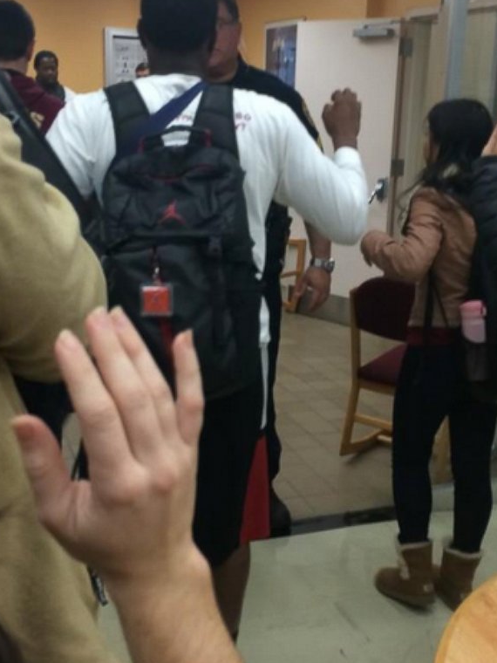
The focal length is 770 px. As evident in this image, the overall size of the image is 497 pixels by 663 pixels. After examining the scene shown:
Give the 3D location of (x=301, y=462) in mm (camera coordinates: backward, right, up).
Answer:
(-3206, 218, -540)

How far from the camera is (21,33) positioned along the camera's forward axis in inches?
94.8

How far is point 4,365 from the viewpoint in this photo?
0.72 meters

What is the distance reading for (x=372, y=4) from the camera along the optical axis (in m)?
6.59

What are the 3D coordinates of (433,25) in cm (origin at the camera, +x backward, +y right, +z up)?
(-466, 113, 187)

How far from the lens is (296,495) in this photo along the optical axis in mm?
2910

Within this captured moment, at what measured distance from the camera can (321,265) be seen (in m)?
2.20

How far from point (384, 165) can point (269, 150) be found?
3578 millimetres

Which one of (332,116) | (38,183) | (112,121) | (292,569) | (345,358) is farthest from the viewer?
(345,358)

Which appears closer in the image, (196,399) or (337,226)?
(196,399)

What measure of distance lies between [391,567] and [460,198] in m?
1.13

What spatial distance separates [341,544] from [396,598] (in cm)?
34

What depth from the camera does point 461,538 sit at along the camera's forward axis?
2.20 m

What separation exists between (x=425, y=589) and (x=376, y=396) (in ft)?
5.80

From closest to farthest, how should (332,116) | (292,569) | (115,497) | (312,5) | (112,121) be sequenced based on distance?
(115,497)
(112,121)
(332,116)
(292,569)
(312,5)

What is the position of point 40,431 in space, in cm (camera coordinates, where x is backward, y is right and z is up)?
(-48, -13, -6)

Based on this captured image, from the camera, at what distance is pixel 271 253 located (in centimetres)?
232

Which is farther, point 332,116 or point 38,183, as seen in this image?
point 332,116

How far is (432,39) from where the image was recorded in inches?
183

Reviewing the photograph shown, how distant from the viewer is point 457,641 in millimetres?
1118

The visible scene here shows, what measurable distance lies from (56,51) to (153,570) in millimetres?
9511

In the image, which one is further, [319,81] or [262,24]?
[262,24]

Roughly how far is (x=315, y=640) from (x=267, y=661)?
6.1 inches
